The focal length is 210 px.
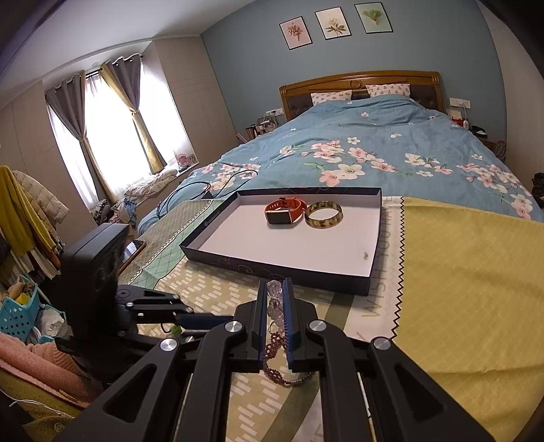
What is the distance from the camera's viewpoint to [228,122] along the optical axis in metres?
2.694

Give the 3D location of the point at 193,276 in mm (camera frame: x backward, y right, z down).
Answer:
(-309, -125, 65)

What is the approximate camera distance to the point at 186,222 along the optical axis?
47.9cm

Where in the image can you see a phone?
[134,252]

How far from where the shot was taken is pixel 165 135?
2.268 meters

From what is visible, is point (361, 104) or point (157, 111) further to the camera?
point (157, 111)

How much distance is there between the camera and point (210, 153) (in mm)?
2566

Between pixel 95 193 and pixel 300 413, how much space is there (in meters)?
2.530

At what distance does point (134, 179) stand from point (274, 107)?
1.997m

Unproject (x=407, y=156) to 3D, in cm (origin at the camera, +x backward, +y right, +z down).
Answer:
(-67.1, 54.2, -31.8)

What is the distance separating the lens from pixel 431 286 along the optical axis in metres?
0.176

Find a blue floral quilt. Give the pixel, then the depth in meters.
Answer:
[374,146], 0.777 meters

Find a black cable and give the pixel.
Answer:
(193,183)

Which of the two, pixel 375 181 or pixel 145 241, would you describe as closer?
pixel 145 241

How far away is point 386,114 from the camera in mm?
1256

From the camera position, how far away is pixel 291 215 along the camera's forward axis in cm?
33.3

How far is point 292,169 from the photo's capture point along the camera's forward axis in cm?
65.9

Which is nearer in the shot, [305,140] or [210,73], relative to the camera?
[305,140]

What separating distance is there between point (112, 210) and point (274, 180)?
1.988 m

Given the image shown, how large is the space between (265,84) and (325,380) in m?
2.856
